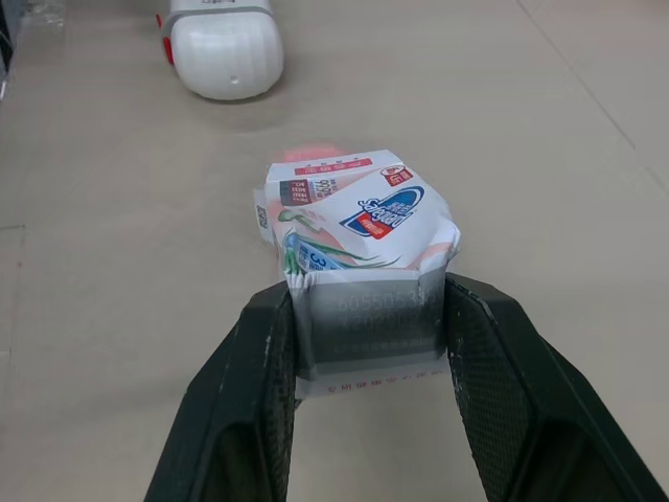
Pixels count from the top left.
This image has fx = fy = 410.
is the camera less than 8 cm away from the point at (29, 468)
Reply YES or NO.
NO
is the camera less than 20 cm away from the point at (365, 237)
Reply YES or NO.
YES
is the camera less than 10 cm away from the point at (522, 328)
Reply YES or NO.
YES
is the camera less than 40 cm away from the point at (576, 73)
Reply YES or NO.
YES
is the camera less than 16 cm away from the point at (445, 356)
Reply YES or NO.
YES
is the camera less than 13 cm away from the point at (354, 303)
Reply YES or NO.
YES
